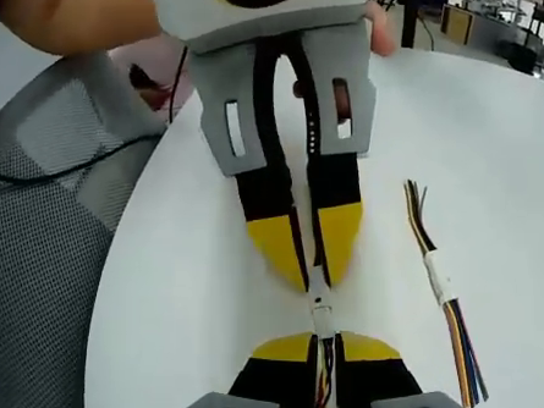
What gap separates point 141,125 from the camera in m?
0.287

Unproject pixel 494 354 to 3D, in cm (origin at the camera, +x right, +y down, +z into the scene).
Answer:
(12.1, 8.6, 8.6)

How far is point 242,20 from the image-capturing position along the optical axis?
0.074 m

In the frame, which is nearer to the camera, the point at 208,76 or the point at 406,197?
the point at 208,76

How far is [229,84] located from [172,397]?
0.547 feet

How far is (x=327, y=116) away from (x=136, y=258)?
0.171m

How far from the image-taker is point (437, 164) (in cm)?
19.0

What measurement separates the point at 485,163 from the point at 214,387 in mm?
283

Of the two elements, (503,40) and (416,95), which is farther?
(503,40)

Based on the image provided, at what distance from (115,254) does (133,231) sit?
2.6 cm

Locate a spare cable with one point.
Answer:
(444, 291)

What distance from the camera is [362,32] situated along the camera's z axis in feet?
0.289

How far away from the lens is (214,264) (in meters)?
0.166

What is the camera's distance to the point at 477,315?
4.13 inches

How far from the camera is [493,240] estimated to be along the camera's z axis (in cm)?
13.2

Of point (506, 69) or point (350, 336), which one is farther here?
point (506, 69)

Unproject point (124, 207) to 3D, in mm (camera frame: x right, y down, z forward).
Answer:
(-163, 0, 250)

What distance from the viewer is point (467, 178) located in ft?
0.567
